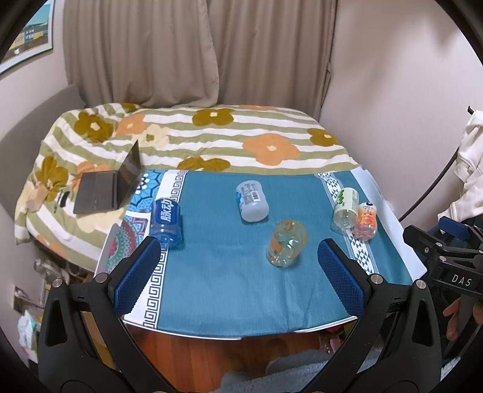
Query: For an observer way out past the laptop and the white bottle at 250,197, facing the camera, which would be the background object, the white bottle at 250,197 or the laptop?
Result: the white bottle
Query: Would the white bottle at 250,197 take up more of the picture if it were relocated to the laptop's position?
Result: no
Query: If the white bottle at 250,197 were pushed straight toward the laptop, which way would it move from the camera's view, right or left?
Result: left
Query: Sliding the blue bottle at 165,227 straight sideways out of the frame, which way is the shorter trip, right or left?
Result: left
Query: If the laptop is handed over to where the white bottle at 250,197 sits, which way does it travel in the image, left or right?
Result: right
